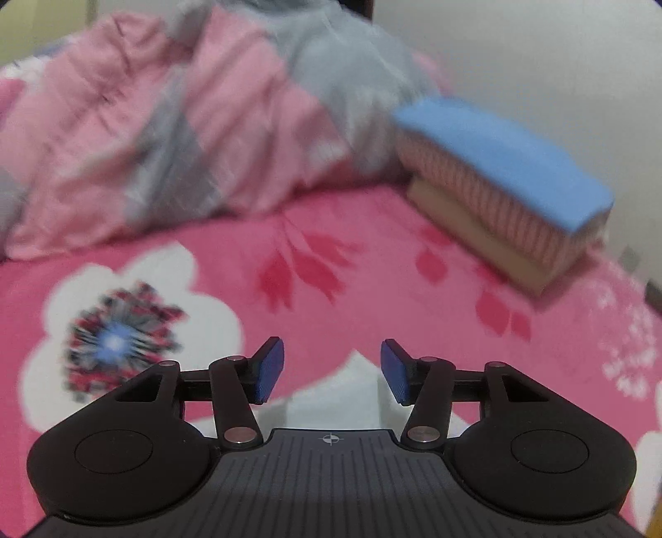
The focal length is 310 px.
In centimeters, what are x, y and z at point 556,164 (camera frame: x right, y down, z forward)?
(27.5, -13.5, 29.1)

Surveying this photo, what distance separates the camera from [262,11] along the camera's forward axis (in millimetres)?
419

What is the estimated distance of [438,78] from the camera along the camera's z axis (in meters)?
0.506

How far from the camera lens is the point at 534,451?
4.8 centimetres

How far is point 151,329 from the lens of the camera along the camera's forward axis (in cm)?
24.1

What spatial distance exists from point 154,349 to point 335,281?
0.182 metres

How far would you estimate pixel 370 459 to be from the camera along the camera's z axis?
55mm

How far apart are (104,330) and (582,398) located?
0.442m

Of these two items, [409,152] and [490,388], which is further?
[409,152]

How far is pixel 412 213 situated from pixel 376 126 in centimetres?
13.9

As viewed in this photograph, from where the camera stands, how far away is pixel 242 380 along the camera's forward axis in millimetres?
98

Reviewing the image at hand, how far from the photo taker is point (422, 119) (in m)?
0.372

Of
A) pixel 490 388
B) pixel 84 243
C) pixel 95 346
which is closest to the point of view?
pixel 490 388

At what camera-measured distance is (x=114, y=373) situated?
200 millimetres

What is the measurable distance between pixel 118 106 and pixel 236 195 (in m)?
0.281

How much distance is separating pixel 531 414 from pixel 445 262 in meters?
0.299

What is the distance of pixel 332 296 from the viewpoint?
0.957 feet

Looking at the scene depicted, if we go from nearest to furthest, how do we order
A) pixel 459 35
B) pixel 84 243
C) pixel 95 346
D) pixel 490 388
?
1. pixel 490 388
2. pixel 95 346
3. pixel 84 243
4. pixel 459 35

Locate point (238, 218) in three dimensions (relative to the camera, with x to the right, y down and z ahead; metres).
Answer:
(-0.120, -0.070, 0.381)

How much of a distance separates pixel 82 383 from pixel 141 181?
24.7 cm

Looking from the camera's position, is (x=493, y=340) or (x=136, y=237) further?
(x=136, y=237)

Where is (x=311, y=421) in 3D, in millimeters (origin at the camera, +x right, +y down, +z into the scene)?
(-12, 82, 158)
